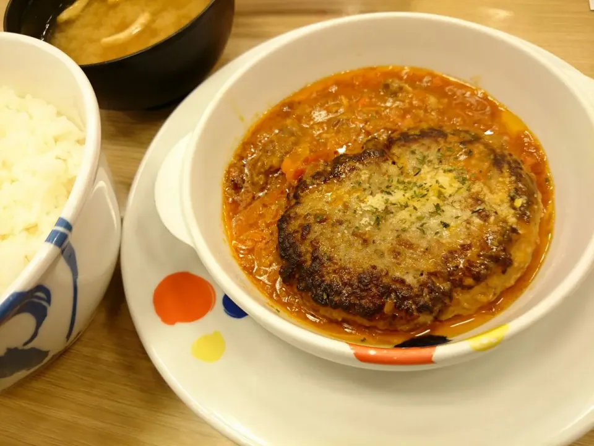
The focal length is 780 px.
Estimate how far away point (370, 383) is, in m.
0.306
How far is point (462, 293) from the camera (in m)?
0.297
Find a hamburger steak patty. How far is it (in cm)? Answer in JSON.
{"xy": [411, 228], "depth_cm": 30.8}
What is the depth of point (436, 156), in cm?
33.0
